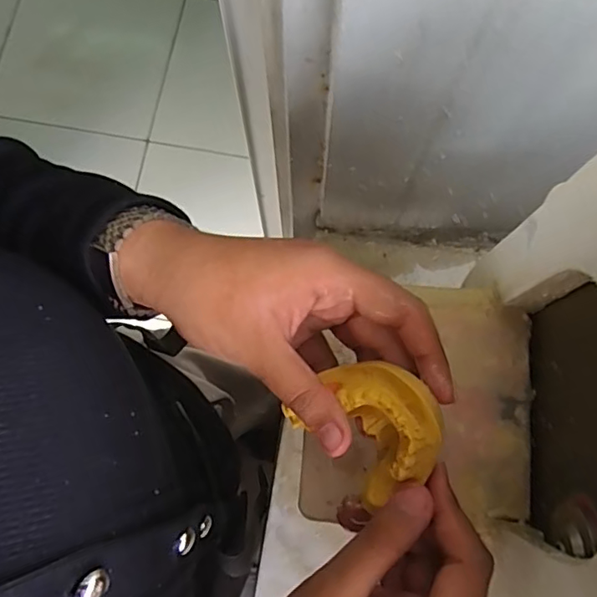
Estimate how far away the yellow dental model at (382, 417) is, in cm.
22.3
